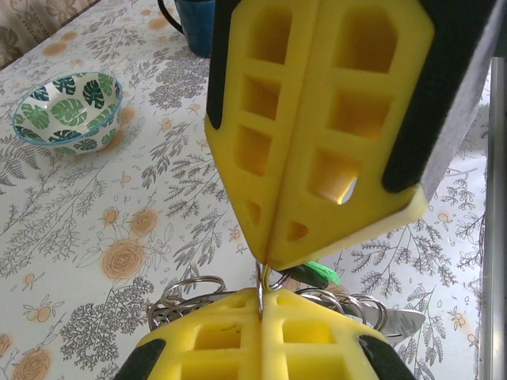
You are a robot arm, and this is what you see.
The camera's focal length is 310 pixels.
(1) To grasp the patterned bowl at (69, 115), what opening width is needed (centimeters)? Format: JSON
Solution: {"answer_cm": 12.0}
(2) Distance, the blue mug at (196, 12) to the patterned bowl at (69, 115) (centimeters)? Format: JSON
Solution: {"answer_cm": 21.6}
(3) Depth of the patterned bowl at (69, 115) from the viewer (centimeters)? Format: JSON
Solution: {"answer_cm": 39.3}
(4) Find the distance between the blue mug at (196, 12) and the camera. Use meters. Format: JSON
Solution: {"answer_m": 0.414}
